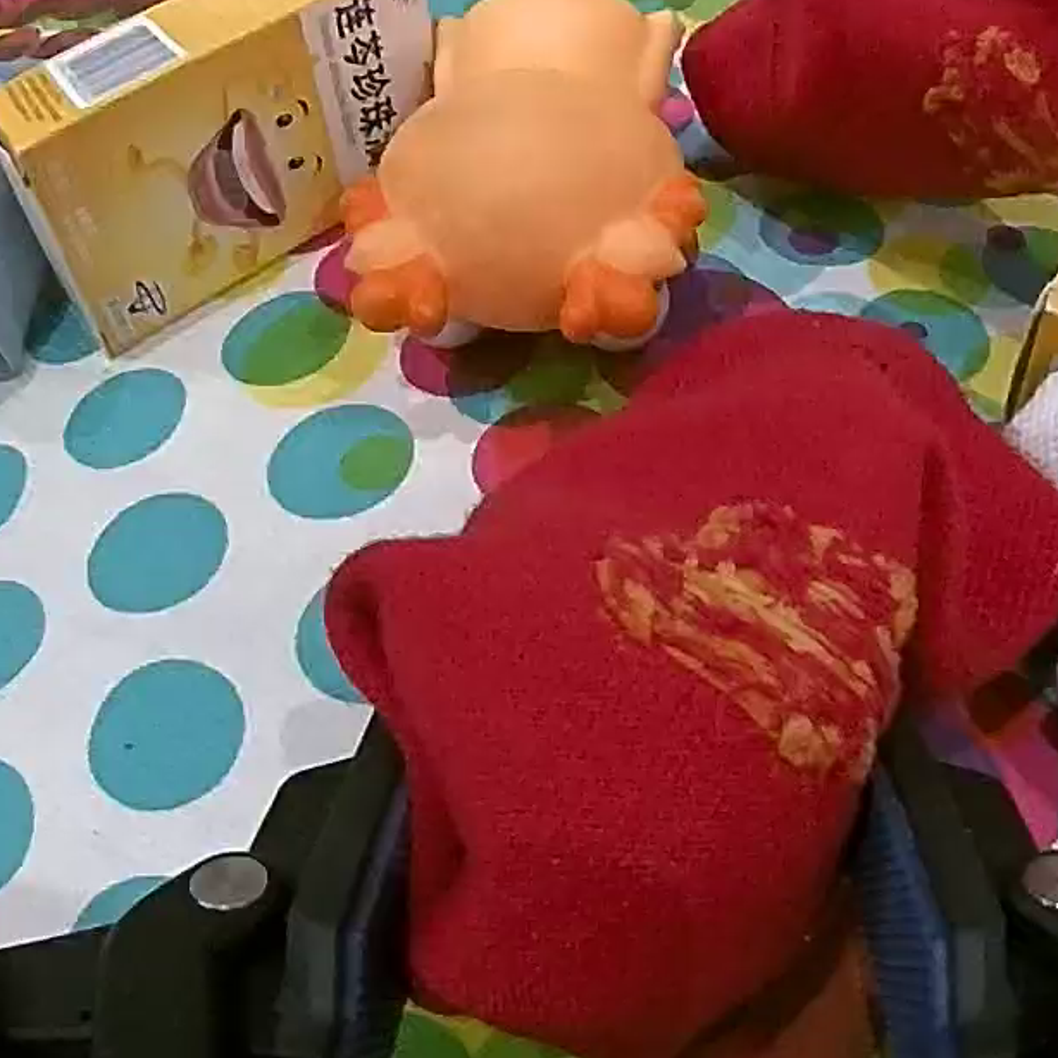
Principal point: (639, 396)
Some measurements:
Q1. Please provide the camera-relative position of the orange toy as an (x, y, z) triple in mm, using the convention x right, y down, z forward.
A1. -15, -31, 155

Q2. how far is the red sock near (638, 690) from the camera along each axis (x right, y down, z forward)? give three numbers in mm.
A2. 0, 23, 86

